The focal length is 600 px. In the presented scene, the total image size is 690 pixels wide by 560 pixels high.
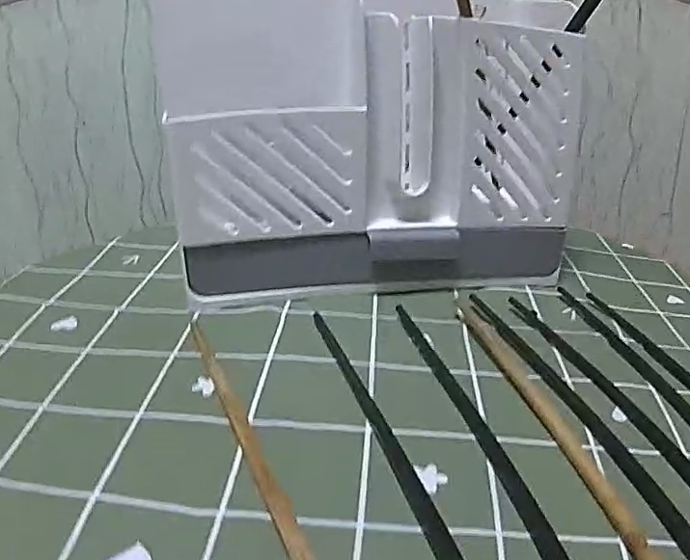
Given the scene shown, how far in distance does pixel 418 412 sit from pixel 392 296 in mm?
112

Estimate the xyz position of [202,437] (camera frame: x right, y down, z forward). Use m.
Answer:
(-0.056, 0.061, 0.222)

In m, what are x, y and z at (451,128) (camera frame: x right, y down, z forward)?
(0.060, -0.085, 0.319)

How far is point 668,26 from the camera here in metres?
0.665

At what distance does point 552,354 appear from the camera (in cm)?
29.2

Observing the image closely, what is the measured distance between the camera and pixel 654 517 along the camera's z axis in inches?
7.49

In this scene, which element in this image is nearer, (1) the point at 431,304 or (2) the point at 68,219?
(1) the point at 431,304

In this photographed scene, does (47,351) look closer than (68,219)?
Yes

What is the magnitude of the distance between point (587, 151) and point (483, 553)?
0.691m

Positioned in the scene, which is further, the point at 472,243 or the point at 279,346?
the point at 472,243

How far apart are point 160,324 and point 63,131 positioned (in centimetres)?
60.4

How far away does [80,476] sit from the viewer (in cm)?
19.6

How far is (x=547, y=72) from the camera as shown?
0.312 m

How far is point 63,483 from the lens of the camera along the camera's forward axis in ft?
0.632

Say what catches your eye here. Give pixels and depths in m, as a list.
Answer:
- green checked tablecloth (88,457): 0.207 m
- white slotted utensil holder (368,148): 0.314 m

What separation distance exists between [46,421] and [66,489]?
0.048 metres

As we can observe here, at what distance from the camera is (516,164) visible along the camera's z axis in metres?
0.332

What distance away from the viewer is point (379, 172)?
321 mm
